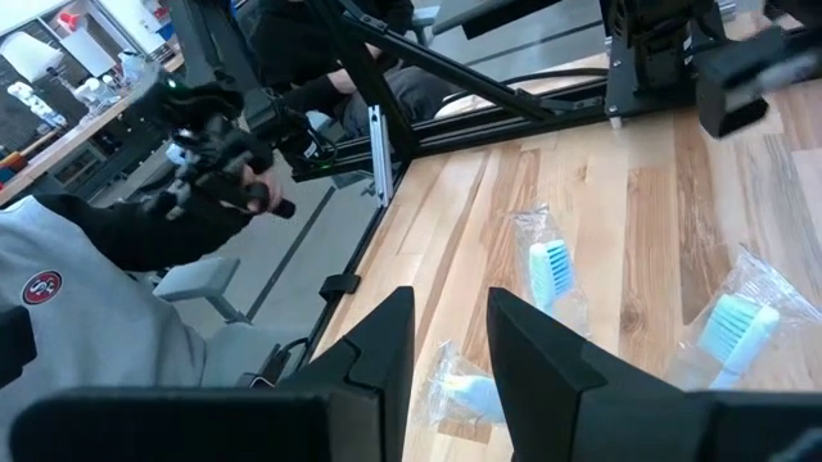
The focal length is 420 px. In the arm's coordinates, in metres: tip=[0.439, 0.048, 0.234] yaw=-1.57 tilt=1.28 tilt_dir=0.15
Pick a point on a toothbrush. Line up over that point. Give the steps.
Toothbrush: pixel (743, 321)
Going straight down, the gripper lands: below the image
Gap right in the image ≈ 0.075 m
Gap up in the image ≈ 0.011 m
Image right, in the arm's axes = (cos(yaw), sin(yaw)) = (cos(-1.57), sin(-1.57)) = (0.001, -1.000)
Image up, in the arm's axes = (-sin(yaw), cos(yaw)) = (1.000, 0.001)
Move = gap right * image right + gap up * image up = 0.075 * (0.001, -1.000) + 0.011 * (1.000, 0.001) = (0.011, -0.075) m
Target = tip + move = (0.439, 0.048) + (0.011, -0.075) = (0.450, -0.027) m
Distance to move = sqrt(0.011^2 + (-0.075)^2) = 0.076 m
Lined up before the move (within 0.02 m)? 0.076 >= 0.02, so no
